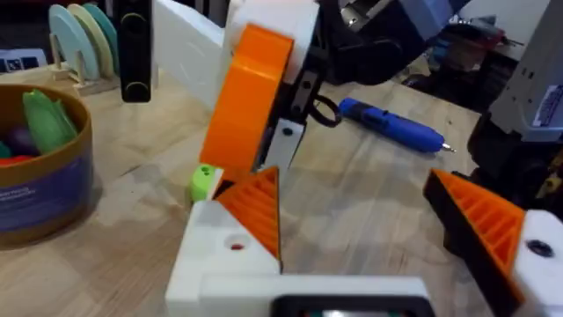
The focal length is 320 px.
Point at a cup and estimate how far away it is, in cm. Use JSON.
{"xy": [44, 177], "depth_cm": 25.7}
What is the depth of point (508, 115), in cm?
33.7
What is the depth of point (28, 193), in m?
0.26
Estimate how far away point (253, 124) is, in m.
0.11
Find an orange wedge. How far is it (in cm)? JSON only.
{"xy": [251, 98], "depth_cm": 11.2}
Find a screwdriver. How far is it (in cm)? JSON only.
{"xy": [391, 124], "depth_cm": 60.1}
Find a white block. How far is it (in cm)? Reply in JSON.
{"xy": [274, 18], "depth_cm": 12.2}
